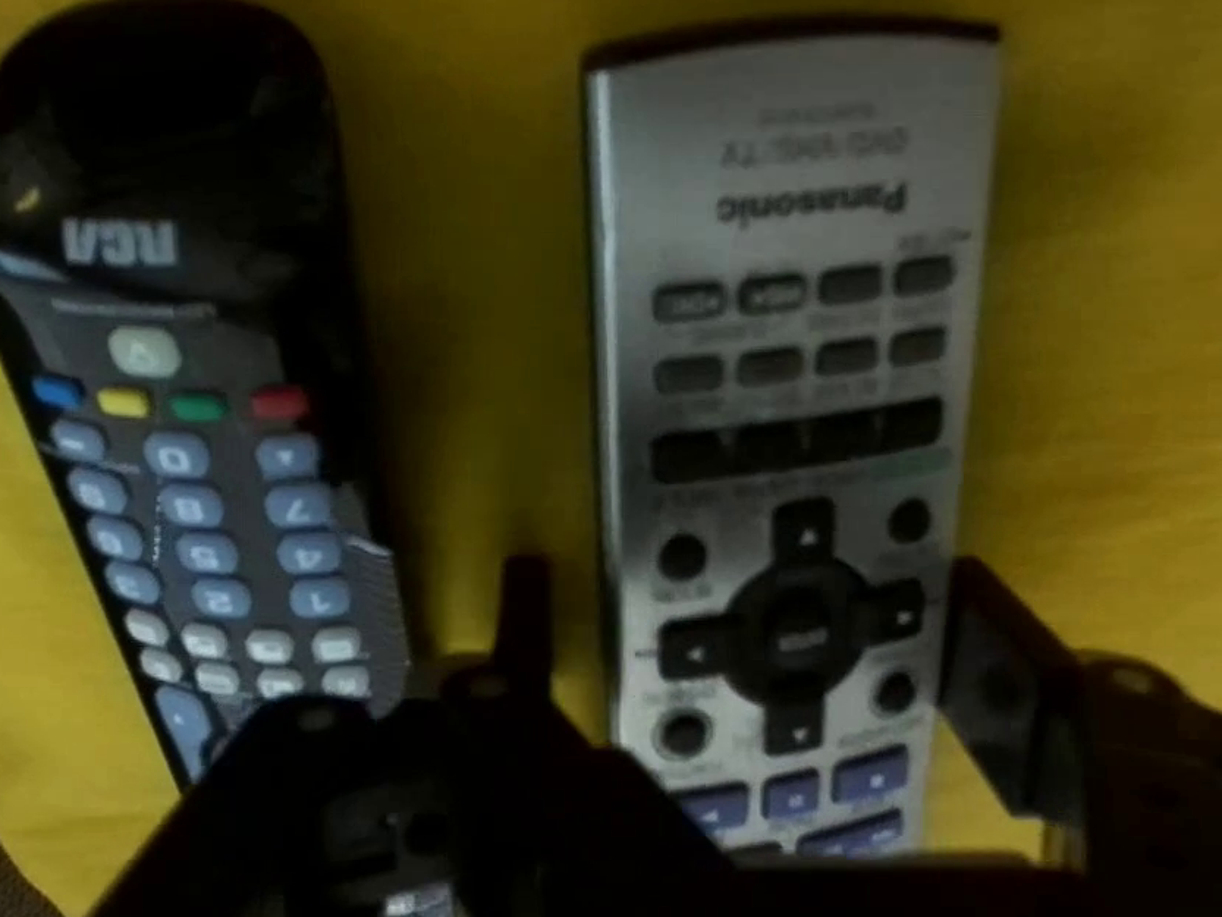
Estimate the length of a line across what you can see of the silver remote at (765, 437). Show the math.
Physical size ≈ 5.0 cm
Endpoints: (599, 437), (963, 437)
Size in pixels = 963 - 599 = 364 px
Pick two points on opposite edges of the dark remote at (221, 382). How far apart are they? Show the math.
Physical size ≈ 4.6 cm
Endpoints: (22, 411), (363, 363)
Size in pixels = sqrt((363 - 22)^2 + (411 - 363)^2) = 344 px
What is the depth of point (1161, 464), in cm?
16.8
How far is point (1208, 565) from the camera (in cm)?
18.3
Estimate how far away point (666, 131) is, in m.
0.123
